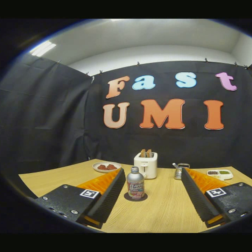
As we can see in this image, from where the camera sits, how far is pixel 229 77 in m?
0.544

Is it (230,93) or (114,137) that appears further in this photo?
(114,137)

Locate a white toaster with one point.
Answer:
(146, 165)

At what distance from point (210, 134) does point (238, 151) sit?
0.297 metres

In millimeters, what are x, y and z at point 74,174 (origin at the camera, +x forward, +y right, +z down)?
(608, -342, 333)

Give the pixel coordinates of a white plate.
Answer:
(107, 167)

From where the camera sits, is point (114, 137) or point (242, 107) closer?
point (242, 107)

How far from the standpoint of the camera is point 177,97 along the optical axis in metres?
0.757

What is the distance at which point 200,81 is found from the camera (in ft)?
2.207

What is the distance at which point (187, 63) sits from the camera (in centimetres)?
71.1

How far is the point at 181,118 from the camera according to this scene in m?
0.743

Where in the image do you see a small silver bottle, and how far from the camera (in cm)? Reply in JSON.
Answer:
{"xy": [135, 187], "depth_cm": 36.2}

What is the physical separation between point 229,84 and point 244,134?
18.09 inches

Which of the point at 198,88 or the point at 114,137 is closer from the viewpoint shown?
the point at 198,88

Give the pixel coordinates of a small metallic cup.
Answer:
(179, 170)

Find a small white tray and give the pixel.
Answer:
(220, 173)

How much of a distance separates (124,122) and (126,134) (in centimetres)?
12.2

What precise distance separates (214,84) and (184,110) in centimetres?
35.4

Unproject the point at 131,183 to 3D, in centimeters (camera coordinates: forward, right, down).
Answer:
(36.4, 1.1, 23.7)

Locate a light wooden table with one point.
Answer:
(164, 210)

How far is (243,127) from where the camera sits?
0.504 metres

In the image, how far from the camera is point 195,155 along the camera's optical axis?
0.688 metres

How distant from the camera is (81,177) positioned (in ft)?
1.916
